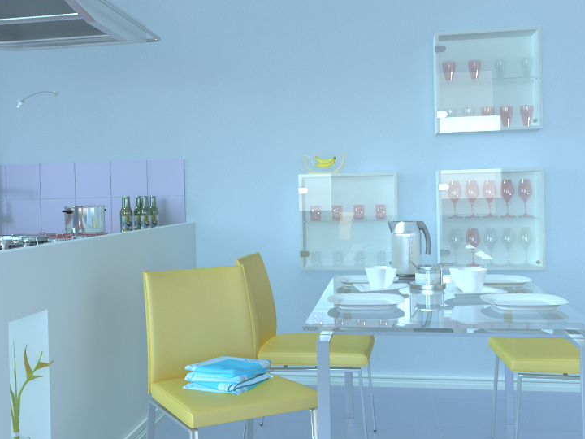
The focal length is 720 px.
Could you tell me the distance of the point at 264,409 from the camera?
1928 millimetres

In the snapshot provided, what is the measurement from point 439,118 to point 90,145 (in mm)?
1744

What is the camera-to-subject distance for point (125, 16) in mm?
2587

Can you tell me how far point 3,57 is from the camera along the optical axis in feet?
12.2

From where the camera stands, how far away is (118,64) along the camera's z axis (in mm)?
3624

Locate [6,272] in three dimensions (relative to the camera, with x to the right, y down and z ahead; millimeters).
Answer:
(-721, 134, 1775)

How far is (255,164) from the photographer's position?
3.55 m

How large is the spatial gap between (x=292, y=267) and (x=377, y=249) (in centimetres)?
45

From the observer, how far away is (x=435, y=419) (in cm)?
300

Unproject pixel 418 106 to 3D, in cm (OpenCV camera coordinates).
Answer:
(59, -54, 345)

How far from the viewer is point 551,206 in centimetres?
339

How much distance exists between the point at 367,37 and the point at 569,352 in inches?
67.9

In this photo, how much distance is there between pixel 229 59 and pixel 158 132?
513 millimetres

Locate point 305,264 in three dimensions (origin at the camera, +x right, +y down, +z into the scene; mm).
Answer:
(57, 210, 3380)

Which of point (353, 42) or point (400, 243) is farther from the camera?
point (353, 42)

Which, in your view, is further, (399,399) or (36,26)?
(399,399)

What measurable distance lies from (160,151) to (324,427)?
82.6 inches

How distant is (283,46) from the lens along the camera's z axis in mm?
3514

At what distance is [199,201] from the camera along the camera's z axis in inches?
142

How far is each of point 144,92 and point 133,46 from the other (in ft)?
0.79

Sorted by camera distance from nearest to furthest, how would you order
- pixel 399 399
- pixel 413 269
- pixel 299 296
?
pixel 413 269, pixel 399 399, pixel 299 296

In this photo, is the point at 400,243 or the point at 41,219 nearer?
the point at 400,243

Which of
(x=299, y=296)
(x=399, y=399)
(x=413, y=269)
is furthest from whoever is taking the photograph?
(x=299, y=296)
